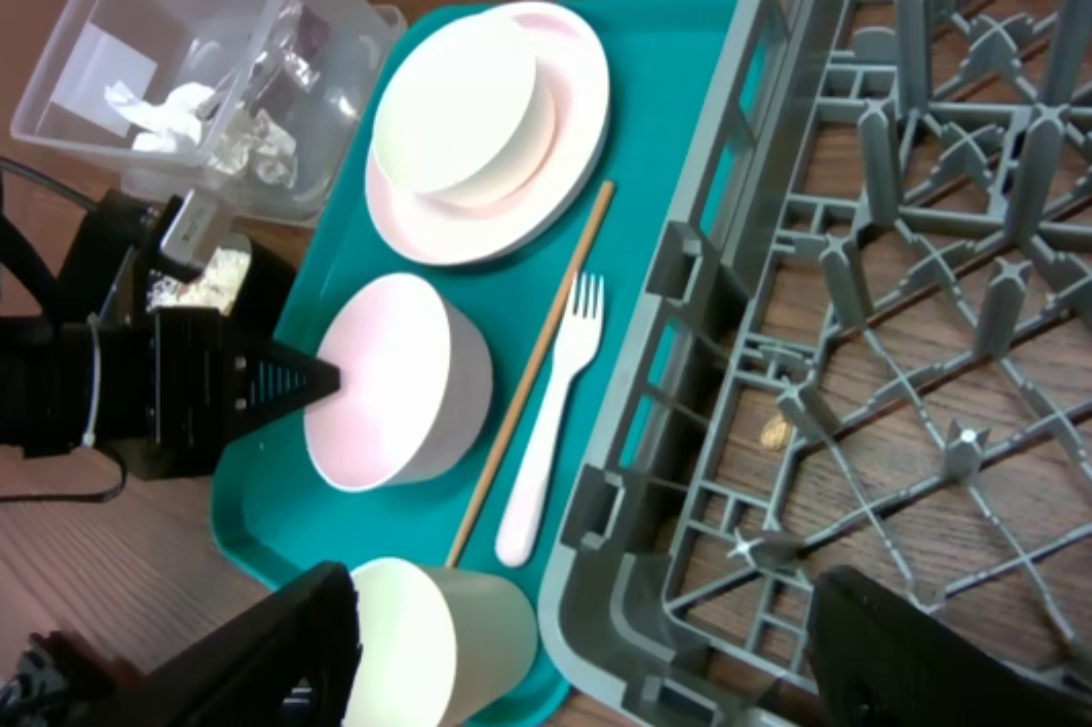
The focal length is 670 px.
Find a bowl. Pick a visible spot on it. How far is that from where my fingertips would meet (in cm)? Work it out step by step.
Where the fingertips would meet: at (581, 599), depth: about 9.5 cm
Bowl: at (395, 428), depth: about 37.4 cm
Ahead = object depth - fingertip depth = 37.4 - 9.5 = 27.9 cm
Right of the fingertips: about -10.5 cm
Down from the fingertips: about 0.6 cm
Total distance = sqrt(ahead^2 + right^2 + down^2) = sqrt(27.9^2 + (-10.5)^2 + 0.6^2) = 29.8 cm
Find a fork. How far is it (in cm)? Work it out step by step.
Pixel: (581, 317)
Edges: (510, 566), (597, 275)
Size in the image = sqrt((597 - 510)^2 + (566 - 275)^2) = 304 px
Real size: about 16.0 cm
Depth = focal length * real size / size in the image = 670 * 16.0 / 304 = 35.3 cm
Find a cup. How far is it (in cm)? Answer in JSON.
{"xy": [450, 631], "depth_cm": 26.3}
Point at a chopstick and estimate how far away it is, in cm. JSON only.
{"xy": [610, 185], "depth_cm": 38.0}
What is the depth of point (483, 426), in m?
0.381
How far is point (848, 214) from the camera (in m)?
0.307
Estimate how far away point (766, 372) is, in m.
0.311
